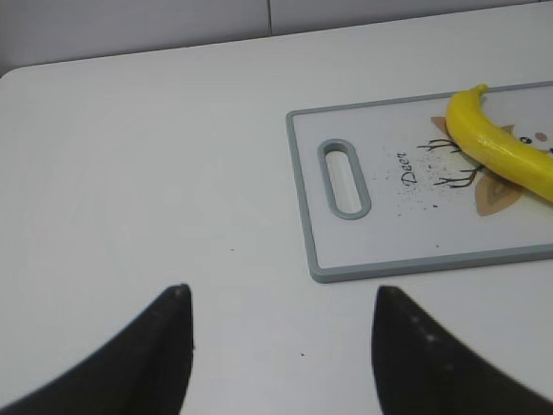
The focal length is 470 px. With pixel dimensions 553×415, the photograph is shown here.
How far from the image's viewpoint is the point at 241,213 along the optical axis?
45.2 cm

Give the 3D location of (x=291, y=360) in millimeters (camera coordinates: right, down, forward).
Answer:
(11, 115, 355)

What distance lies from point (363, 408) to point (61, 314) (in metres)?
0.253

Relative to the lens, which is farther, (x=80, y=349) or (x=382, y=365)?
(x=80, y=349)

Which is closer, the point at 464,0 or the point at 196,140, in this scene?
the point at 196,140

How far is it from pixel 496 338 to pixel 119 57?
0.576m

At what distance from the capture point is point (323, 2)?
2.129ft

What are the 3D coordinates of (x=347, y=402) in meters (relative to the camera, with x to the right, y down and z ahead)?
(0.050, 0.136, 0.333)

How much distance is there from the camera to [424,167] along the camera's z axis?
0.468 metres

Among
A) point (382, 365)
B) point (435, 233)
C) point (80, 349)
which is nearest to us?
point (382, 365)

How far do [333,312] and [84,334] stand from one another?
0.201 m

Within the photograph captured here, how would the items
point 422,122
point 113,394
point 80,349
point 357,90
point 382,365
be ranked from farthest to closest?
point 357,90 > point 422,122 > point 80,349 > point 382,365 > point 113,394

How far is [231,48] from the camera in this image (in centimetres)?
65.1

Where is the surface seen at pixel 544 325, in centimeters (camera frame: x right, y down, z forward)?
(20.4, 8.9, 36.2)

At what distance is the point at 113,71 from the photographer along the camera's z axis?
24.75 inches

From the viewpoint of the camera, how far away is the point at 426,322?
9.8cm

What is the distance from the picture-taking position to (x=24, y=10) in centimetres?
60.2

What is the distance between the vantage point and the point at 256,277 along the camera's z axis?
1.327 feet

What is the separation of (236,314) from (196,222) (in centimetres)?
10.8

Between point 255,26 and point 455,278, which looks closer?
point 455,278

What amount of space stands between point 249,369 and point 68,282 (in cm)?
18.3

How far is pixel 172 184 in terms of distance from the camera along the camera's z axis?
1.587ft

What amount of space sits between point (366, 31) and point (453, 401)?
2.137 ft
